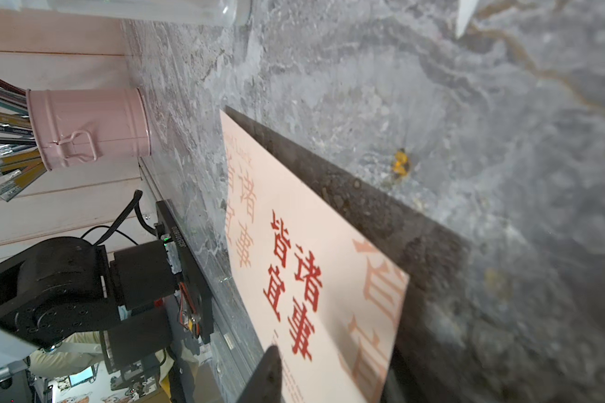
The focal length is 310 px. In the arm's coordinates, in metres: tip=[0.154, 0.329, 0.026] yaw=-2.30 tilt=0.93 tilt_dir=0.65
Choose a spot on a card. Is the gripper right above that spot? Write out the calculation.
Card: at (315, 277)
Where the gripper would land: (343, 357)
Error right in the picture ≈ -0.018 m
Error up in the picture ≈ 0.016 m
Picture right, in the arm's axes = (cos(yaw), sin(yaw)) = (cos(-2.30), sin(-2.30)) = (-0.666, -0.746)
Picture up, in the arm's axes = (-sin(yaw), cos(yaw)) = (0.746, -0.666)
Move = error right · picture right + error up · picture up = -0.018 · (-0.666, -0.746) + 0.016 · (0.746, -0.666) = (0.024, 0.003) m
Target = tip + move = (0.154, 0.329) + (0.024, 0.003) = (0.178, 0.332) m
Distance to move = √(0.024² + 0.003²) = 0.024 m
Lined up (within 0.02 m)? 0.024 ≥ 0.02, so no
